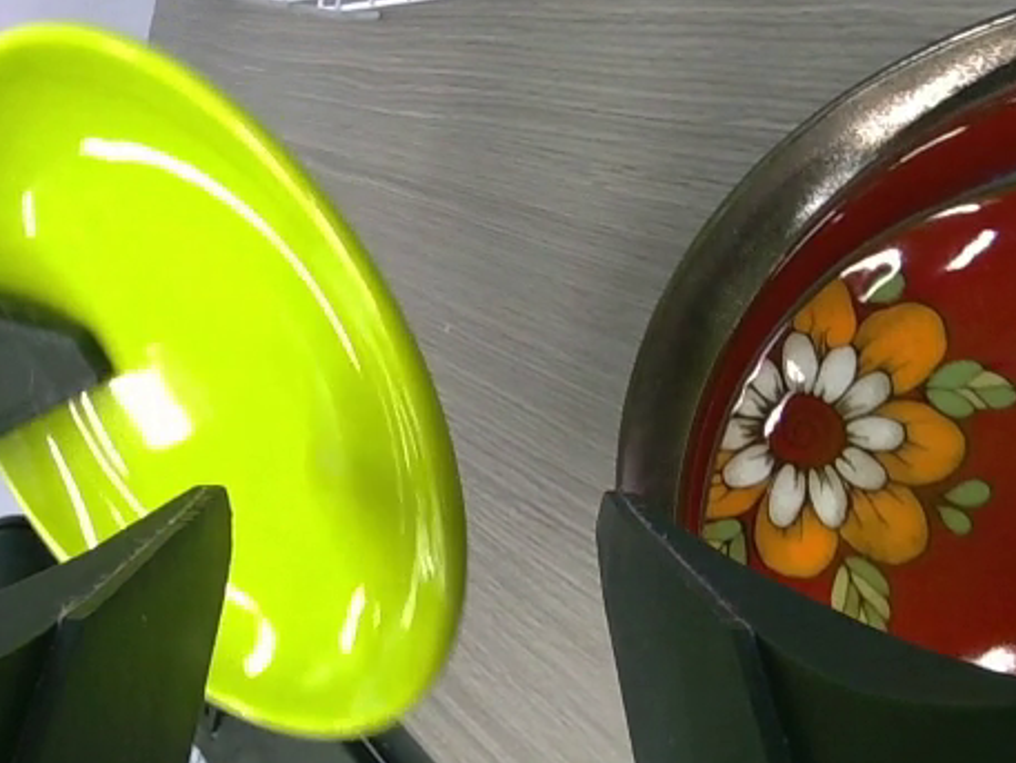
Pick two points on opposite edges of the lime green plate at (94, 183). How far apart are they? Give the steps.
Physical size ≈ 13.9 cm
Opposite edges: (8, 34), (381, 726)
Size in the image = √((381 - 8)² + (726 - 34)²) = 786 px
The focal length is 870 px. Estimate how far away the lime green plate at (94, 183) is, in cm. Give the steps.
Distance = focal length · physical size / size in the image = 870 · 13.9 / 786 = 15.4 cm
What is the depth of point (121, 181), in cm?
16.4
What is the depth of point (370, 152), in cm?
44.2
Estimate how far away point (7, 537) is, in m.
0.500
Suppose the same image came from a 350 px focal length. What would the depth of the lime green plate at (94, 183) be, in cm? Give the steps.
Distance = focal length · physical size / size in the image = 350 · 13.9 / 786 = 6.2 cm
